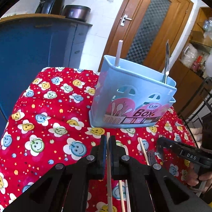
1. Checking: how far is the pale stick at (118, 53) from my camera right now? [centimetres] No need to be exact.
11
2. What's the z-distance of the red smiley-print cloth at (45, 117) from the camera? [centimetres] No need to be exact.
19
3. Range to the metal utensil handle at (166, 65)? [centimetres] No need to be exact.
20
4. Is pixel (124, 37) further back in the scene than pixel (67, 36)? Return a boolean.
True
